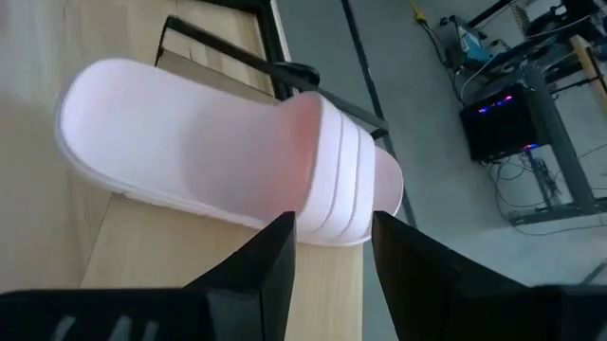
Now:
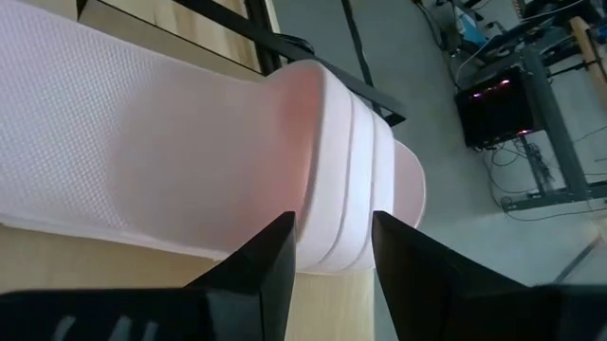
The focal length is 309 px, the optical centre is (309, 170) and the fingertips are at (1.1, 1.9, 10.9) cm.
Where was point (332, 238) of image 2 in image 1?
[324, 216]
